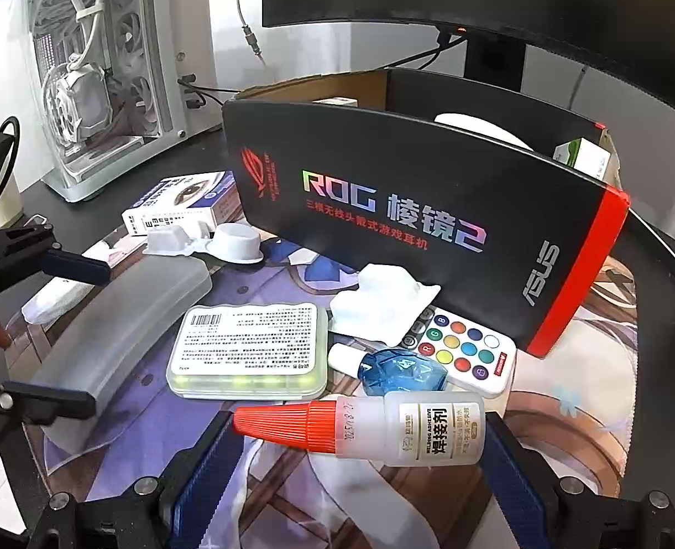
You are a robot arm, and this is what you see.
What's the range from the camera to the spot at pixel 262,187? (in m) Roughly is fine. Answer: 0.23 meters
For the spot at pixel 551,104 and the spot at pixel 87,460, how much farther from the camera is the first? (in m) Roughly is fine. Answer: 0.13 meters
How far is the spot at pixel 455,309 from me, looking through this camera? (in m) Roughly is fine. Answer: 0.19 meters
